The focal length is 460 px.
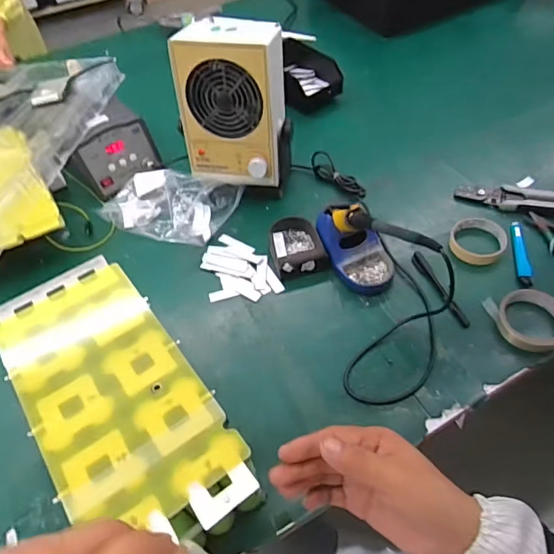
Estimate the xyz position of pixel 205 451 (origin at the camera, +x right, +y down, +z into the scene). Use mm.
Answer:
(-58, 145, 393)

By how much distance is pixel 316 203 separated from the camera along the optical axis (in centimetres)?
76.8

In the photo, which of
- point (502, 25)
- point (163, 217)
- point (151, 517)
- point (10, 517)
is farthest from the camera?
point (502, 25)

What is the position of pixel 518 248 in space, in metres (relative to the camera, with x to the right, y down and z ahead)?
(0.360, -0.043, 0.662)

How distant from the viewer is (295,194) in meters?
0.785

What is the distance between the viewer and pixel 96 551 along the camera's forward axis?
15.6 centimetres

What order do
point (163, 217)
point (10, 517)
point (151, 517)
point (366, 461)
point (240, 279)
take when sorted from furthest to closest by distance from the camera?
point (163, 217) > point (240, 279) > point (10, 517) > point (151, 517) > point (366, 461)

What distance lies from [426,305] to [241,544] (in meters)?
0.366

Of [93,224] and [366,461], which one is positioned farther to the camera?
[93,224]

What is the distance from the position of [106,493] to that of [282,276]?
0.366 meters

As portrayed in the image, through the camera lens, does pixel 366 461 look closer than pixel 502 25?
Yes

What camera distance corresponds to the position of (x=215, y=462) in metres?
0.387

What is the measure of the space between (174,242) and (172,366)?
332 millimetres

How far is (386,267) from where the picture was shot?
661mm

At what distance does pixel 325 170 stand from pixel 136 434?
53.2cm

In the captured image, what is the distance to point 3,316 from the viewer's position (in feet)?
1.653

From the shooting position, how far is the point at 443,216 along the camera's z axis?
732mm

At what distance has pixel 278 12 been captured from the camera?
3.763ft

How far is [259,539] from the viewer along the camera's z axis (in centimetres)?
48.0

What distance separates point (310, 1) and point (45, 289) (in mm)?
1094

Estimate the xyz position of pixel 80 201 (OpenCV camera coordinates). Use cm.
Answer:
(-34.1, -13.4, 84.3)

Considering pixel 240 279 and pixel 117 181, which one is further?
pixel 117 181

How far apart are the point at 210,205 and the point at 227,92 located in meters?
0.190
